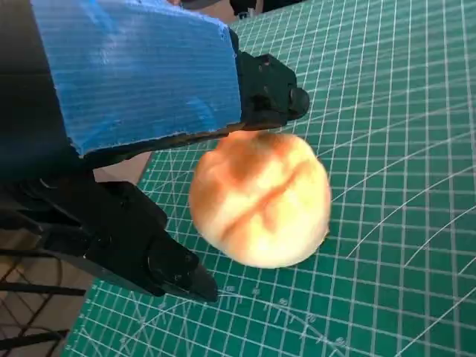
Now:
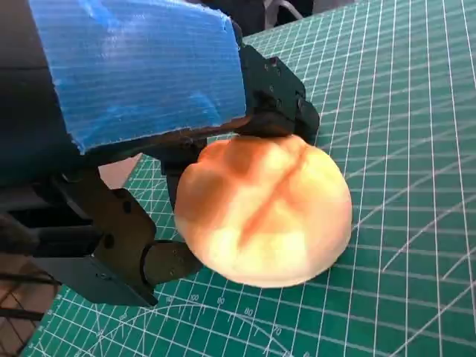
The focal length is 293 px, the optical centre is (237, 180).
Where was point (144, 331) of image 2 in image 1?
[185, 318]
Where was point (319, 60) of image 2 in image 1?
[321, 52]
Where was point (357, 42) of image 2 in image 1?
[358, 35]
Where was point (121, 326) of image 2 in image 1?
[162, 314]
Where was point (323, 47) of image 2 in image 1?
[324, 38]
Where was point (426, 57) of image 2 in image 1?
[425, 57]
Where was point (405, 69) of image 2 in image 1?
[405, 68]
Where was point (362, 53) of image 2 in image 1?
[363, 48]
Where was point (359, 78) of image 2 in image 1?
[360, 75]
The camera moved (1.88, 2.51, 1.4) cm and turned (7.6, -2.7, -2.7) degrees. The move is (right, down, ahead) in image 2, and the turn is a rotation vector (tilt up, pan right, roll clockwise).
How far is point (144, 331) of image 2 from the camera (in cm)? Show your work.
In image 1: (185, 318)
Lens distortion: small
With the camera's turn undone = (185, 318) rotated by (-7.6, 2.7, 2.7) degrees = (188, 365)
Shift in x = 188 − 144 = 44 px
Pixels from centre = 188 − 237 = -49 px
Depth = (focal length × move right − pixels from centre × move ahead) ÷ shift = (293 × 1.88 − (-49) × 1.4) ÷ 44 = (550.84 − (-68.6)) ÷ 44 = 619.44 ÷ 44 = 14.1 cm
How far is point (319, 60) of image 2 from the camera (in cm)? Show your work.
In image 1: (321, 52)
Lens distortion: small
With the camera's turn undone = (321, 52) rotated by (-7.6, 2.7, 2.7) degrees = (337, 99)
Shift in y = 99 − 60 = 39 px
Pixels from centre = 99 − 180 = -81 px
Depth = (focal length × move down − pixels from centre × move ahead) ÷ shift = (293 × 2.51 − (-81) × 1.4) ÷ 39 = (735.43 − (-113.4)) ÷ 39 = 848.83 ÷ 39 = 21.8 cm
